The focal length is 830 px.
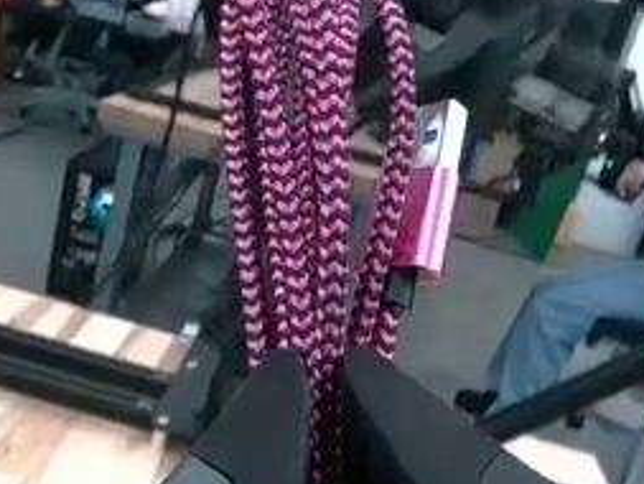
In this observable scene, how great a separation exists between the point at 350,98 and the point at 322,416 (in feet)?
0.160

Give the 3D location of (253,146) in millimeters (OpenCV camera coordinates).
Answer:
(-10, -14, 118)

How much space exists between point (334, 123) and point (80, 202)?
2563mm

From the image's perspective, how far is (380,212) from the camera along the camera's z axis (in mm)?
116

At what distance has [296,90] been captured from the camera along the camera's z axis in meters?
0.117

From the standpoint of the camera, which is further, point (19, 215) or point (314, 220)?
point (19, 215)

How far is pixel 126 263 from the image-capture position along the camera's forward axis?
2.338 m

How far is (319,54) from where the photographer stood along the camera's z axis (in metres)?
0.118

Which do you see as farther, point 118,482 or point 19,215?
point 19,215

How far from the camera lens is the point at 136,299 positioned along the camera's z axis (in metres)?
2.486

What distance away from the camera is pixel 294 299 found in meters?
0.110

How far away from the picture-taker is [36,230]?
3148 millimetres

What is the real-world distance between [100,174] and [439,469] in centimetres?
264.8

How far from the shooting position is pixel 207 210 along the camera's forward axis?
3.122 meters

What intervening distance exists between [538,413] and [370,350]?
58.8 centimetres

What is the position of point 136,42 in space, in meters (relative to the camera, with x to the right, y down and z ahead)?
(-0.935, -0.998, 4.046)

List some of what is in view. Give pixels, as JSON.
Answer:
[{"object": "maroon-magenta cable", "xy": [306, 161]}]

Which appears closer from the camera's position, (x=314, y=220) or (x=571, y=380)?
(x=314, y=220)
